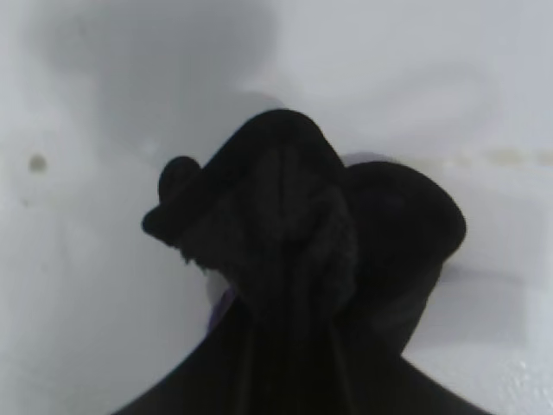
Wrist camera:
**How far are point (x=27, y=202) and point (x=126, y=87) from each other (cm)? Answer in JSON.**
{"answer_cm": 6.1}

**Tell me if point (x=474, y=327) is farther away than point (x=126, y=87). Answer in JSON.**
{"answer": false}

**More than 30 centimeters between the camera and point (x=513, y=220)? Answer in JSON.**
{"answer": false}

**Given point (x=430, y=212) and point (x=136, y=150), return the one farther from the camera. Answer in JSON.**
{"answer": "point (x=136, y=150)"}

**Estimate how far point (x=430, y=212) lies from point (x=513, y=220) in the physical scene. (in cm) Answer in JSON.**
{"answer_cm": 2.3}

